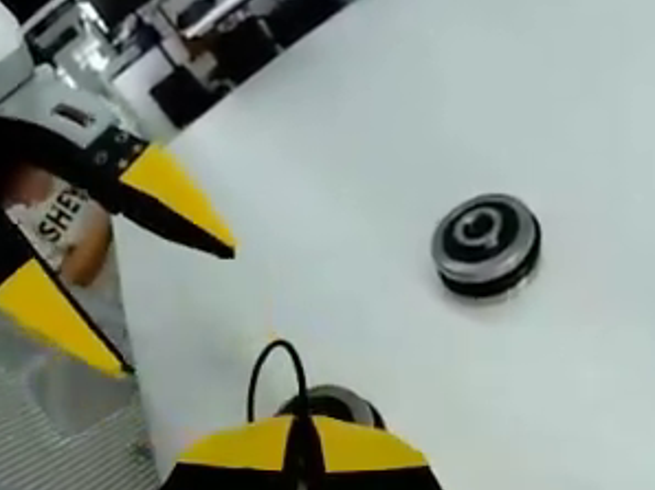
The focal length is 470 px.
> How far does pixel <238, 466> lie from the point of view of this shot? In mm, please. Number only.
83
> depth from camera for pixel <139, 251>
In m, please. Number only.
0.370
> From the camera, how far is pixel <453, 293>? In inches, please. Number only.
7.1
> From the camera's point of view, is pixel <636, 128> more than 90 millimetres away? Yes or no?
yes
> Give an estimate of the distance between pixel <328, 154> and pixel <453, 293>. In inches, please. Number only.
6.4
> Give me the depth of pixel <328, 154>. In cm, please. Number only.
31.2
